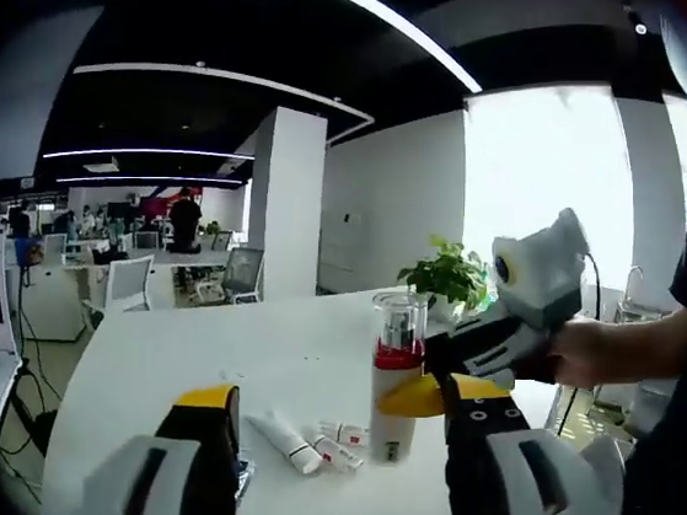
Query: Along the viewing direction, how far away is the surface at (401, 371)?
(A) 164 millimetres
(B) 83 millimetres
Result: (A) 164 millimetres
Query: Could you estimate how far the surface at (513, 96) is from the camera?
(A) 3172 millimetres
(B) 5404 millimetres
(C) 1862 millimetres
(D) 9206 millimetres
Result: (C) 1862 millimetres
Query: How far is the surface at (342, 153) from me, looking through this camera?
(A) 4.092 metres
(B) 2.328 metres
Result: (A) 4.092 metres
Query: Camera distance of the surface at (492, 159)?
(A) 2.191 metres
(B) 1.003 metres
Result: (A) 2.191 metres
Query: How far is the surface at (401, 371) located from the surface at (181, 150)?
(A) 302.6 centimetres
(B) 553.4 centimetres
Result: (B) 553.4 centimetres
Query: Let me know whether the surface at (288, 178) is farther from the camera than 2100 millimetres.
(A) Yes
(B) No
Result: (A) Yes
